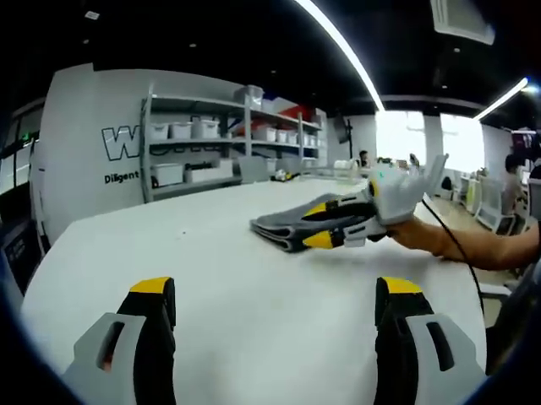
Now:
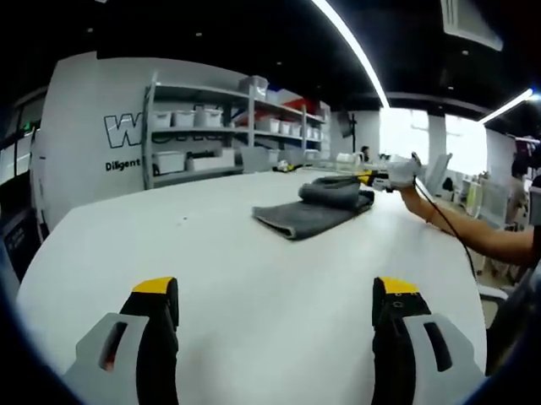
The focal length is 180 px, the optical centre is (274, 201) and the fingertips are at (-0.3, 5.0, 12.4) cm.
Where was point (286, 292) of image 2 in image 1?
[285, 304]
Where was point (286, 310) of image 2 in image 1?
[286, 321]
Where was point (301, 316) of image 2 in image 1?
[301, 326]
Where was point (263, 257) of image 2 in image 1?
[261, 270]
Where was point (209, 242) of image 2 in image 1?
[208, 257]
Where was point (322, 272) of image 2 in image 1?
[321, 283]
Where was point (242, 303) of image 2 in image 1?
[242, 315]
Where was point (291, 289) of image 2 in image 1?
[290, 301]
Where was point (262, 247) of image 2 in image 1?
[260, 260]
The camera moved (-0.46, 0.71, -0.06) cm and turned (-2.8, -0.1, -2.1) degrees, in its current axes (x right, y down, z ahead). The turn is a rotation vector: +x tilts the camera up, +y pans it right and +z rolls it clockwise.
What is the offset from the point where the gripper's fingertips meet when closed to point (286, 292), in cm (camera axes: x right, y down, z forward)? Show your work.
Same point in image 1: (285, 304)
Lens distortion: too large to triangulate
Depth by eye ≈ 18.5 cm
Right of the camera ≈ 1.3 cm
Down from the camera ≈ 10.3 cm
From the fingertips = (right, down, depth) − fingertips = (1.3, 10.3, 18.5) − (-0.3, 5.0, 12.4) = (1.6, 5.3, 6.1) cm
Is that point where the fingertips would close? no
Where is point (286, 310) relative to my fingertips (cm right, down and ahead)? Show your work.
Same point in image 1: (286, 321)
Lens distortion: too large to triangulate
Depth by eye ≈ 15.7 cm
Right of the camera ≈ 1.2 cm
Down from the camera ≈ 11.0 cm
From the fingertips = (right, down, depth) − fingertips = (1.2, 11.0, 15.7) − (-0.3, 5.0, 12.4) = (1.5, 6.0, 3.3) cm
Is that point where the fingertips would close? no
